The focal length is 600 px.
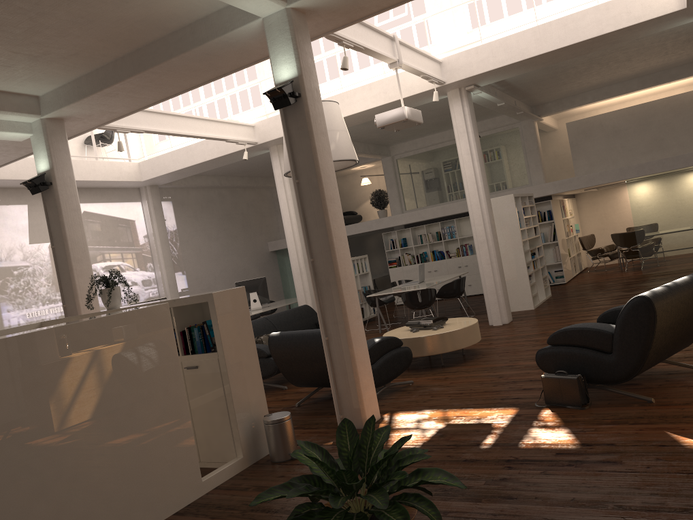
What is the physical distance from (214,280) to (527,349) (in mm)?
12138

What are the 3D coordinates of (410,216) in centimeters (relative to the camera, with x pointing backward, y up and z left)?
(-1930, 140, -203)

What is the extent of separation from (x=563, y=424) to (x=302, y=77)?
15.5 ft

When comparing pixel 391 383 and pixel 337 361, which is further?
pixel 391 383

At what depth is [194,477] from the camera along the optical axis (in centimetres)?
583

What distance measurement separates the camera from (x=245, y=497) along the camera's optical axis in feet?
18.5

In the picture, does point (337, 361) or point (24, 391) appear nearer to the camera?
point (24, 391)

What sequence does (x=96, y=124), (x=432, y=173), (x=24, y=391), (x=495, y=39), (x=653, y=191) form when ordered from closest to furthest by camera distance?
(x=24, y=391) → (x=96, y=124) → (x=495, y=39) → (x=653, y=191) → (x=432, y=173)

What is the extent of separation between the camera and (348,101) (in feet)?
42.7

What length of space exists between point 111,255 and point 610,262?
53.3 feet

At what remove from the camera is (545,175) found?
59.7 ft

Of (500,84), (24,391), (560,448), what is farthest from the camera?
(500,84)

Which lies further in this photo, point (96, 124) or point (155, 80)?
point (96, 124)

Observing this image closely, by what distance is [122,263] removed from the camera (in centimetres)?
1653

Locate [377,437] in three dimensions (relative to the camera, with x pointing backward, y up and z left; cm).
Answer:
(-439, -129, -23)

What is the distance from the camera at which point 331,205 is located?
713 cm

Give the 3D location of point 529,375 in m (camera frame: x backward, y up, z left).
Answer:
(-8.11, -1.55, -2.47)

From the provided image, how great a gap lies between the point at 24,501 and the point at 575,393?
5.20 metres

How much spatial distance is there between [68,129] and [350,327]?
21.3ft

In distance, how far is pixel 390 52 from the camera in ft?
32.4

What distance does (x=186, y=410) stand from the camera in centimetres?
587

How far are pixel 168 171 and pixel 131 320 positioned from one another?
11068 mm

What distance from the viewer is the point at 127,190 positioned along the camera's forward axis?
1706 centimetres
